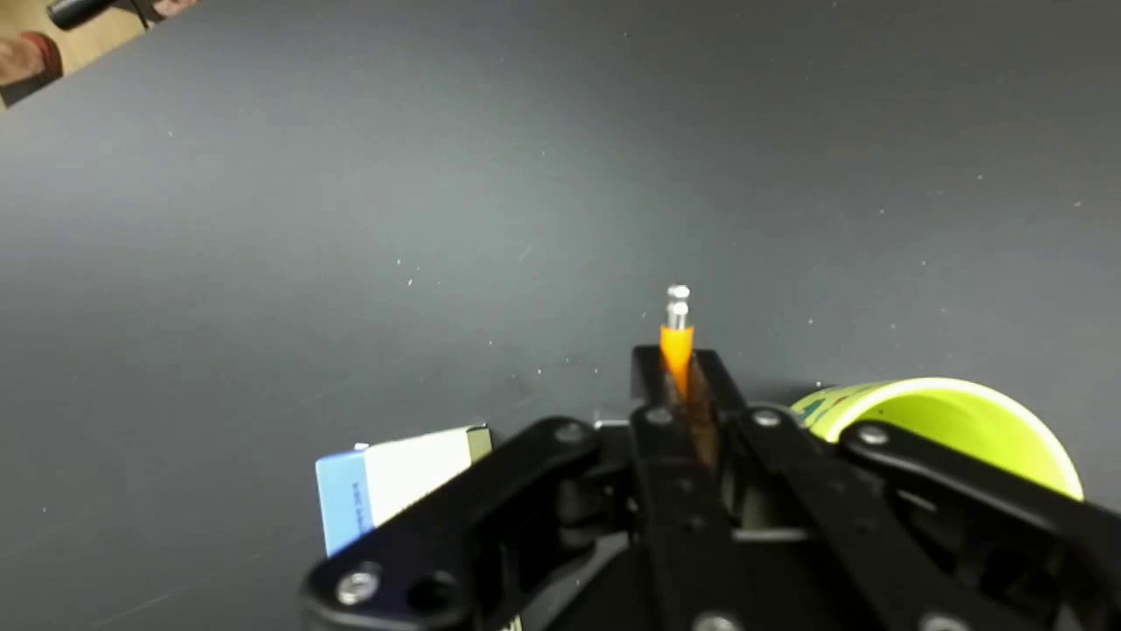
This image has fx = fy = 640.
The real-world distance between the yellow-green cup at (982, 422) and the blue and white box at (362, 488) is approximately 9.8 inches.
